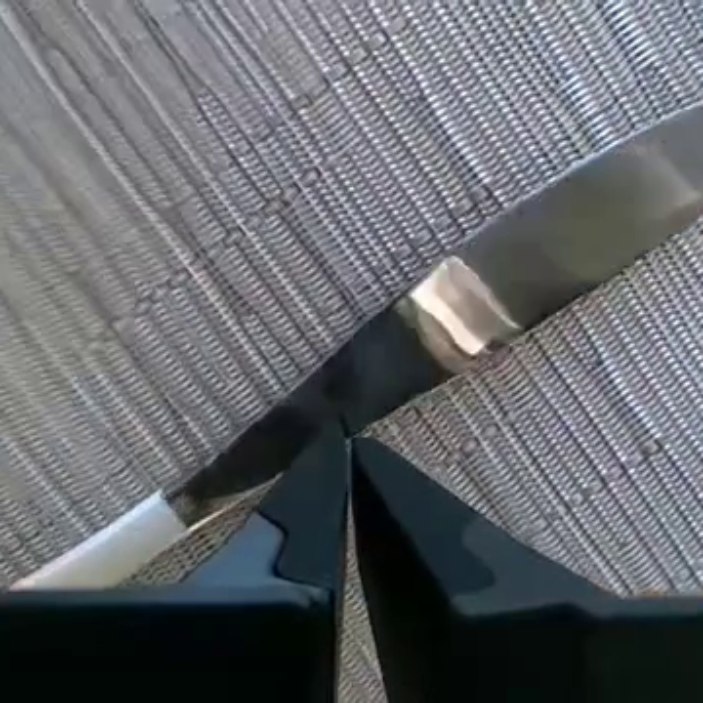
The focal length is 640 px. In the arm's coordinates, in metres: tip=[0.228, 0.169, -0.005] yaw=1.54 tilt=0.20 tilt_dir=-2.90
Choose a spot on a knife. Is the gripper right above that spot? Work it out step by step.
Knife: pixel (625, 176)
Going straight down, the gripper lands at: (348, 438)
Offset right in the picture ≈ 0.046 m
Offset up in the picture ≈ 0.048 m
Picture right, in the arm's axes = (cos(yaw), sin(yaw)) = (cos(1.54), sin(1.54)) = (0.031, 1.000)
Picture up, in the arm's axes = (-sin(yaw), cos(yaw)) = (-1.000, 0.031)
Move = offset right × picture right + offset up × picture up = 0.046 × (0.031, 1.000) + 0.048 × (-1.000, 0.031) = (-0.047, 0.047) m
Target = tip + move = (0.228, 0.169) + (-0.047, 0.047) = (0.181, 0.216) m
Distance to move = √((-0.047)² + 0.047²) = 0.066 m
Lined up (within 0.02 m)? 0.066 ≥ 0.02, so no
